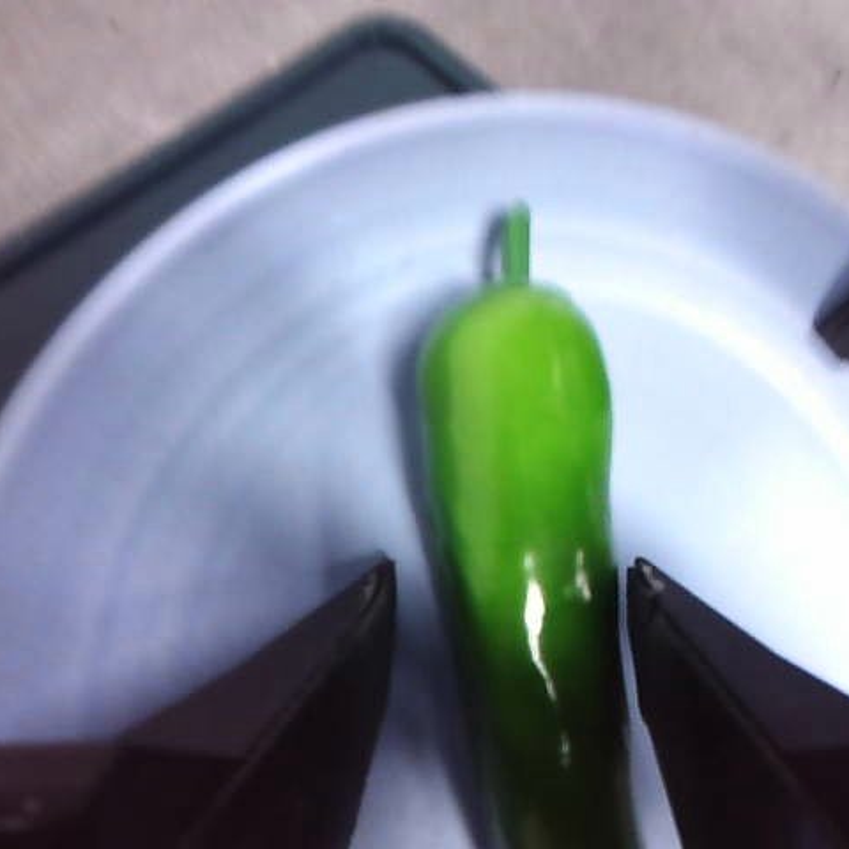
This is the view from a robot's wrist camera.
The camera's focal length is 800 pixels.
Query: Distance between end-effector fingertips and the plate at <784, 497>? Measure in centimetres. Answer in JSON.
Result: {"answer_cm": 7.6}
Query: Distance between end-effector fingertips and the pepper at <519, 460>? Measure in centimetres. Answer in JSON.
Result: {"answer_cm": 2.3}
